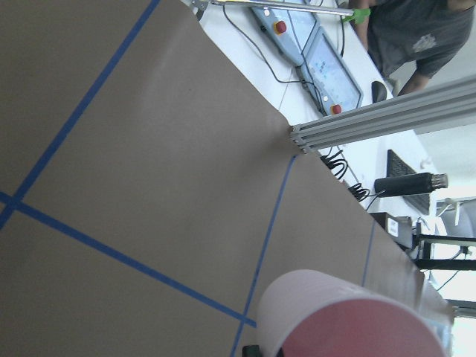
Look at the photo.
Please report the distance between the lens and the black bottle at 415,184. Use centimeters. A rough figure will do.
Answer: 115
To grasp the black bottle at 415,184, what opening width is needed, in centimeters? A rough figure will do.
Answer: 7
